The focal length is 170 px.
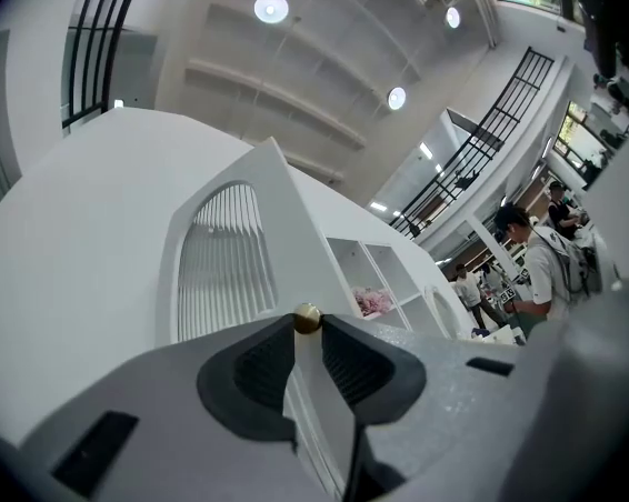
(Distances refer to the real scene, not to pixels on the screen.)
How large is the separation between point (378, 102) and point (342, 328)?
603.3 cm

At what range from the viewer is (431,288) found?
1.417 metres

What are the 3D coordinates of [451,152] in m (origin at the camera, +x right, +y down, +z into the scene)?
(4.881, -3.310, 4.390)

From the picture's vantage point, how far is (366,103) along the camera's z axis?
12.239 feet

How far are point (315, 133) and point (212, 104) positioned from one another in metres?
2.862

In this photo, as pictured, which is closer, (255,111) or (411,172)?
(255,111)

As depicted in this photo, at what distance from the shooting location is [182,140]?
92.1 cm

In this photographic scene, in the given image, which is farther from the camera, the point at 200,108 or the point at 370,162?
the point at 370,162

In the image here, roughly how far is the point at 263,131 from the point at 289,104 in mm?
978

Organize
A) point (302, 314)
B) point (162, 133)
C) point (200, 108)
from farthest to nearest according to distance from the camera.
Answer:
point (200, 108) > point (162, 133) > point (302, 314)

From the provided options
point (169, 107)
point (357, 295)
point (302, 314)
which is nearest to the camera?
point (302, 314)

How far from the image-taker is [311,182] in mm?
1653

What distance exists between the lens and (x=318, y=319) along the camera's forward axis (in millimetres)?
115

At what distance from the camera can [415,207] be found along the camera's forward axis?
4.448 metres

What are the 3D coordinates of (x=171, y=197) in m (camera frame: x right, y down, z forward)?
(-0.663, -0.240, 0.602)

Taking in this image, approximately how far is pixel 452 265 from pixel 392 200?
10.612 feet

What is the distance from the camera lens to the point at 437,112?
11.145 ft

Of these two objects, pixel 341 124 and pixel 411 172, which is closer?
pixel 341 124

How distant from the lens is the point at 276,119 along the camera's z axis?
139.42 inches

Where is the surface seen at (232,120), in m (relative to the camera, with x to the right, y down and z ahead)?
(-2.009, -3.224, 3.165)

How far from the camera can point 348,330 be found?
9.0 cm

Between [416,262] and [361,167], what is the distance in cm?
461.8

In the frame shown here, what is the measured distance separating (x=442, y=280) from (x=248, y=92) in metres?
5.270
